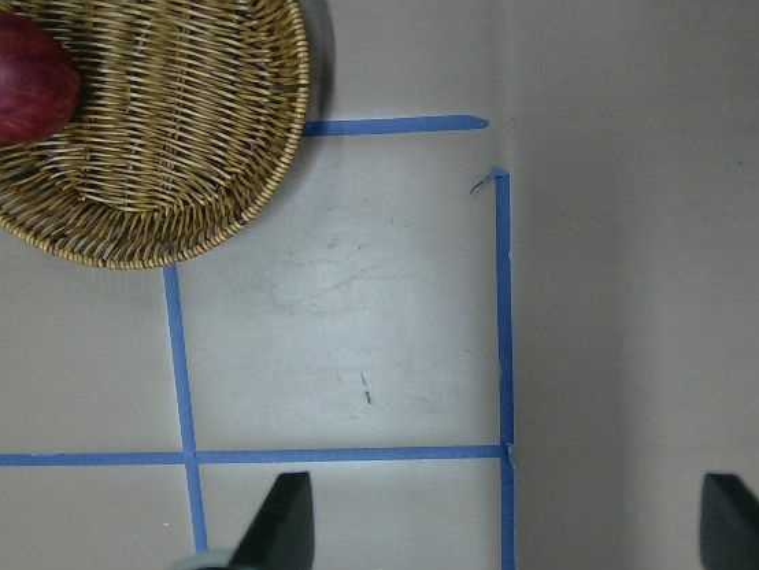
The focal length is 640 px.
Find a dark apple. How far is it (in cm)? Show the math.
Location: (29, 78)
Opposite edges: (39, 28), (39, 140)
Size in pixels = 140 - 28 = 112 px
True size ~ 6.6 cm
Depth = focal length * true size / size in pixels = 640 * 6.6 / 112 = 37.7 cm
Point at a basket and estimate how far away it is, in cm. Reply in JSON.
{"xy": [176, 119], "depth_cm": 42.6}
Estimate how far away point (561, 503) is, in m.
0.47
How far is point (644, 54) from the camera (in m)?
0.41
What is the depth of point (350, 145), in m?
0.43
